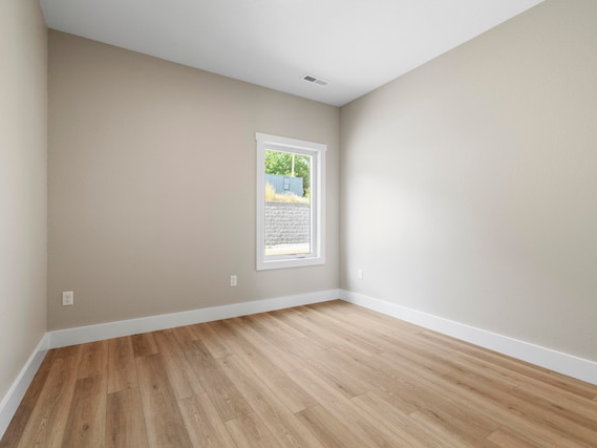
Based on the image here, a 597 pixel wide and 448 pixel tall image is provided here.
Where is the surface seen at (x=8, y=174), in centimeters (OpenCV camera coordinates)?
(-161, -27, 152)

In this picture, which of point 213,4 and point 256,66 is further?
point 256,66

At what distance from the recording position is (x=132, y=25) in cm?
231

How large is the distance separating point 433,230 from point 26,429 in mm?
3235

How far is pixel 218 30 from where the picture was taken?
239 centimetres

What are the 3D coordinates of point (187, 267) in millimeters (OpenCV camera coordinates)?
(-1156, 445, 2904)

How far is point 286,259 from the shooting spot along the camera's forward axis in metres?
3.67

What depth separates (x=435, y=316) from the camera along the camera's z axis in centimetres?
285

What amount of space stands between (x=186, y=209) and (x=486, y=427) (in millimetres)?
2820

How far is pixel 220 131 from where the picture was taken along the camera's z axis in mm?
3100

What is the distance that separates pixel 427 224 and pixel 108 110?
10.6 feet

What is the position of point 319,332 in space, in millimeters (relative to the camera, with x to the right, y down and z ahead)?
(199, 1055, 2786)

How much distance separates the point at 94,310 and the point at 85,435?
1370 mm

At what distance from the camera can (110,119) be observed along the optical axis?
8.33ft

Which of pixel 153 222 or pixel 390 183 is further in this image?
pixel 390 183

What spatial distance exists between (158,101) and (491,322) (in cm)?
365

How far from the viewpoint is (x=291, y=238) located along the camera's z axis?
12.4 feet

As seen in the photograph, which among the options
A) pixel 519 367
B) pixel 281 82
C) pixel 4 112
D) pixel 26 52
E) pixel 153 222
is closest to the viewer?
pixel 4 112

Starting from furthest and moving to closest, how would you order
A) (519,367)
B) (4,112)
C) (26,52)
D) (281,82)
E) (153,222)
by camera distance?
(281,82) → (153,222) → (519,367) → (26,52) → (4,112)

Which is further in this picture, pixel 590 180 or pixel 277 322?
pixel 277 322

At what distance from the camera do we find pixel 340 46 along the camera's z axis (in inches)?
104

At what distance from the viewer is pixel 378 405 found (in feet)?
5.46

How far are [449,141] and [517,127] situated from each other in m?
0.54
